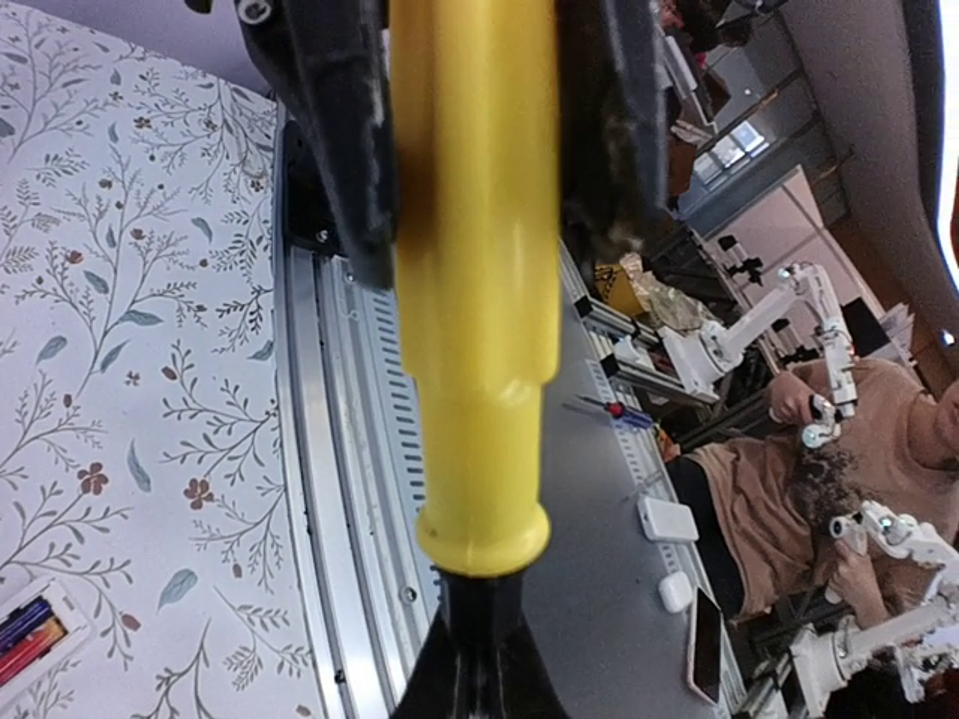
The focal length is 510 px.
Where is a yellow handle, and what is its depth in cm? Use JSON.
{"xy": [474, 60], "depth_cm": 4.3}
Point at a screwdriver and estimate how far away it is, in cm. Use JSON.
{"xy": [618, 411], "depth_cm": 66.4}
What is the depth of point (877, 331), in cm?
233.9
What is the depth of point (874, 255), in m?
3.713
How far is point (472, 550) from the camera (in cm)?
6.0
